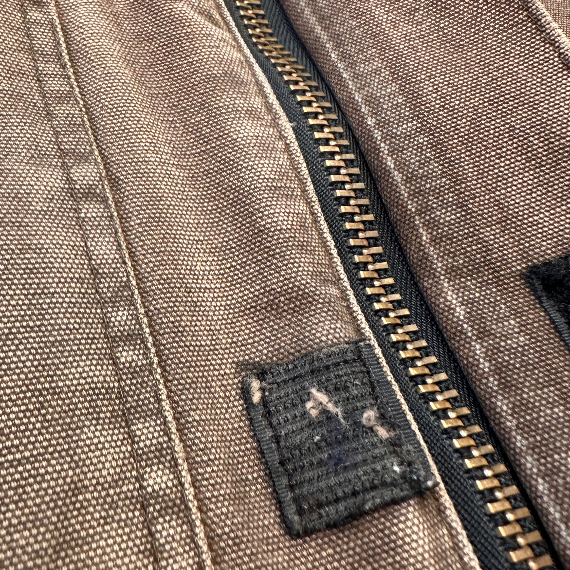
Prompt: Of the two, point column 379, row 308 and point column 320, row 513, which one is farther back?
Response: Point column 379, row 308.

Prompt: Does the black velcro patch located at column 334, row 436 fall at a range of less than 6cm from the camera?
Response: No.

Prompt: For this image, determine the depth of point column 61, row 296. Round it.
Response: About 14cm.

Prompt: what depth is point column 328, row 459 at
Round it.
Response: About 14cm.

